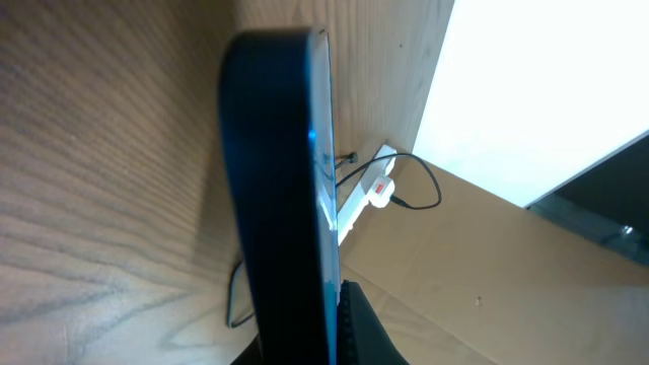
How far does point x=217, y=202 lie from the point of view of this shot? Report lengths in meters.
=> 0.232 m
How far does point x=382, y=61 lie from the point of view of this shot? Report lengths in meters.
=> 0.375 m
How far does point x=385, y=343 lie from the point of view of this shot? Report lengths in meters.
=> 0.062 m
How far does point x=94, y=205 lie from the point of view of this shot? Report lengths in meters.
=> 0.146 m
